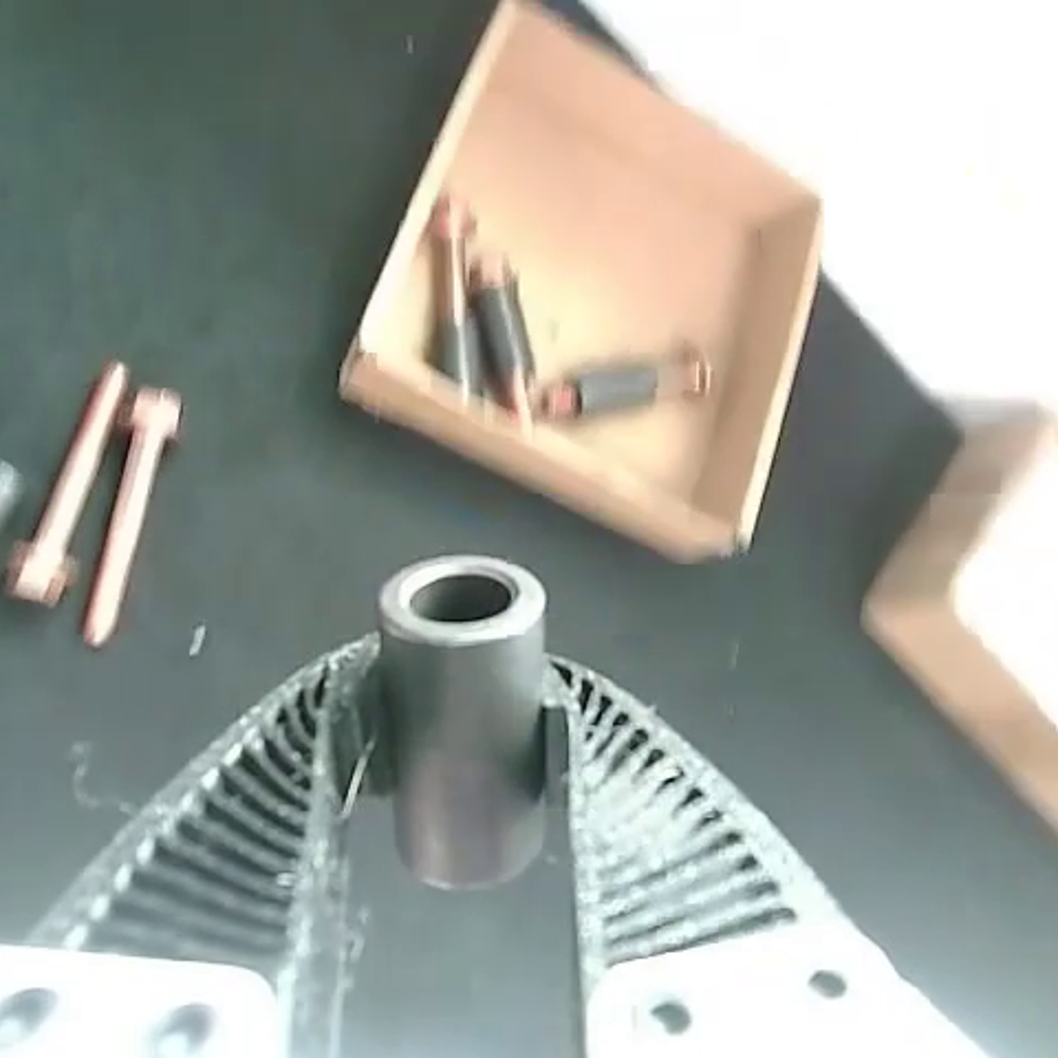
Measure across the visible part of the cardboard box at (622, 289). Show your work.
Real span ≈ 15.7 cm
Edges: (414, 190), (792, 371)
Span in the image = √((792 − 414)² + (371 − 190)²) = 419 px
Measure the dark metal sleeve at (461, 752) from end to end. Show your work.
Real span ≈ 4.2 cm
Edges: (461, 556), (461, 887)
Span in the image = 887 − 556 = 331 px
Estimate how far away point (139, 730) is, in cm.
31.3
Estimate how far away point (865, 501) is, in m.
0.441
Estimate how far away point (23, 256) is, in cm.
32.7
